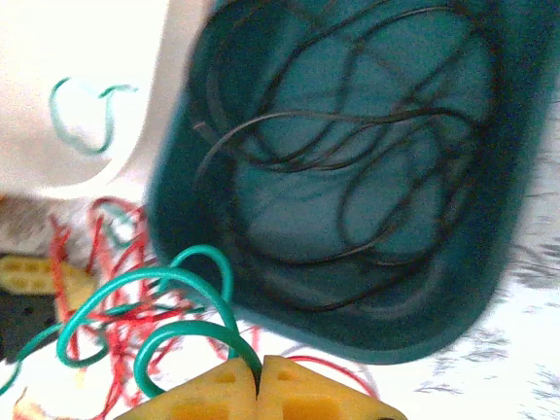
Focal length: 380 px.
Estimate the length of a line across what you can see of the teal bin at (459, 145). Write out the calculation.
Actual size ≈ 15.9 cm
Edges: (179, 104), (522, 199)
Size in the image = √((522 - 179)² + (199 - 104)²) = 356 px
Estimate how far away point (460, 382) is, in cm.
18.9
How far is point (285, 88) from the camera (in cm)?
25.0
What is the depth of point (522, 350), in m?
0.182
